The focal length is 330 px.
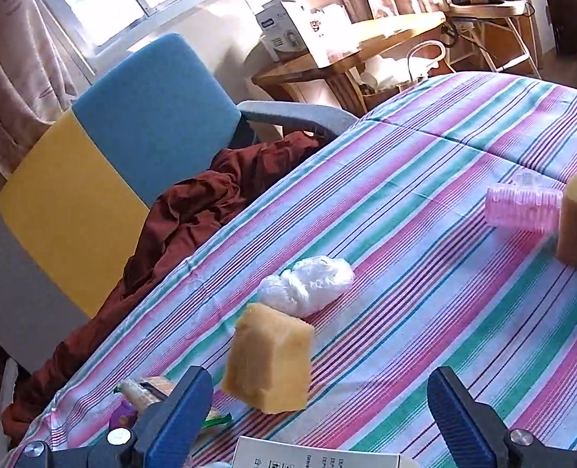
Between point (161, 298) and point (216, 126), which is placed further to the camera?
point (216, 126)

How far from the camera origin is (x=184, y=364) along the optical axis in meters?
0.30

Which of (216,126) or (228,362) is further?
(216,126)

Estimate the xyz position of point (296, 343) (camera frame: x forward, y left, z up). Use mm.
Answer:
(209, -5, -73)

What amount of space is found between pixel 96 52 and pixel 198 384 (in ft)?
4.25

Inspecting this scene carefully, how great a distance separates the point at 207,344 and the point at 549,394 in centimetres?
29.3

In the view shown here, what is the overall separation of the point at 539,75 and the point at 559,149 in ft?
5.44

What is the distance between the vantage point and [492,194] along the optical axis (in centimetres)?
21.8

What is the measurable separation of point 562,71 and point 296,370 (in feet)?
7.02

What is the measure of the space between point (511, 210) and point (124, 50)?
126.0 centimetres

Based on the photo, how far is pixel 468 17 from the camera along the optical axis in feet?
3.53

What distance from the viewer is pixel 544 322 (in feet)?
0.52

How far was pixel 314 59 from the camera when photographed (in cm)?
88.2

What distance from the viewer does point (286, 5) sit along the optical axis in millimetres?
904

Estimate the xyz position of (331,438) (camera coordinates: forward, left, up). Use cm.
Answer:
(18.3, -2.6, -13.3)

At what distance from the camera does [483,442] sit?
2.31 inches

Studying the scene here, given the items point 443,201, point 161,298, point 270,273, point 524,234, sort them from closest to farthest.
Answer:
point 524,234 < point 443,201 < point 270,273 < point 161,298

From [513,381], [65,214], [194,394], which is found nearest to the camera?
[194,394]

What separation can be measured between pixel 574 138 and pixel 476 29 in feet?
5.30

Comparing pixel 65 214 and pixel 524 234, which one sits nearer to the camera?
pixel 524 234

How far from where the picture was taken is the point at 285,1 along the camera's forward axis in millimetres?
914

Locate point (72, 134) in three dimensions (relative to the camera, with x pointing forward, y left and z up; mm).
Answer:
(757, 619, 303)

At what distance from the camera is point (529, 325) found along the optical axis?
0.16 meters
